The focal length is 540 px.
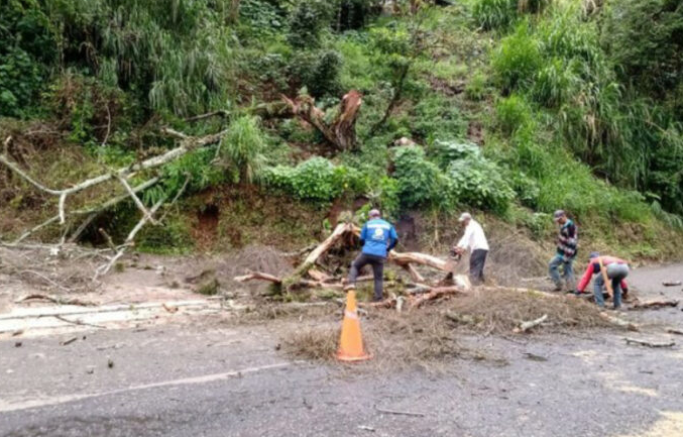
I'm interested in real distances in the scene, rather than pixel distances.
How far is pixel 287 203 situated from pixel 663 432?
9666 mm

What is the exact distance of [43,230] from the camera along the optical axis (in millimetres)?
10899

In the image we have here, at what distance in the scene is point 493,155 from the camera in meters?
15.6

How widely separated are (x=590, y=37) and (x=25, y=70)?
17.9m

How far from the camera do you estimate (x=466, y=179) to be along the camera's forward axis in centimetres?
1352

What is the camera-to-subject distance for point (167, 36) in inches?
534

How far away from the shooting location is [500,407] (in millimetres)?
4330

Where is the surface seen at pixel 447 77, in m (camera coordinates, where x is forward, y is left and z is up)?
(19.34, -3.80, 5.06)

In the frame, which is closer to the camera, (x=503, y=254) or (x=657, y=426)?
(x=657, y=426)

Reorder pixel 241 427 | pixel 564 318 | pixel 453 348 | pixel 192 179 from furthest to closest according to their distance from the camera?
pixel 192 179, pixel 564 318, pixel 453 348, pixel 241 427

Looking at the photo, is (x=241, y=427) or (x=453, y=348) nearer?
(x=241, y=427)

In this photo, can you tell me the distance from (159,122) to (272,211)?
3708mm

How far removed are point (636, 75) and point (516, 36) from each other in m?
4.44

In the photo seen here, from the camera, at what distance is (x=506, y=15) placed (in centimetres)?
2163

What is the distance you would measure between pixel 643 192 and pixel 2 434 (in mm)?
18861

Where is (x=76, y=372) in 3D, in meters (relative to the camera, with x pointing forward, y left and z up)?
(5.02, 2.46, -1.43)

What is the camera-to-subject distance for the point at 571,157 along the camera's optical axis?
1701 cm

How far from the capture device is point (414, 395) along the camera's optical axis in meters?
4.57

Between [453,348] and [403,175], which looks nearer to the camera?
[453,348]

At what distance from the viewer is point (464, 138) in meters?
15.9

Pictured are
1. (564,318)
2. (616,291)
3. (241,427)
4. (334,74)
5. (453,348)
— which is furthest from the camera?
(334,74)

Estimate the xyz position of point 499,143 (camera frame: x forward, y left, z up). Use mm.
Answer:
(16153, -4743, 2236)

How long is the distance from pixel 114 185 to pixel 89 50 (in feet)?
13.6
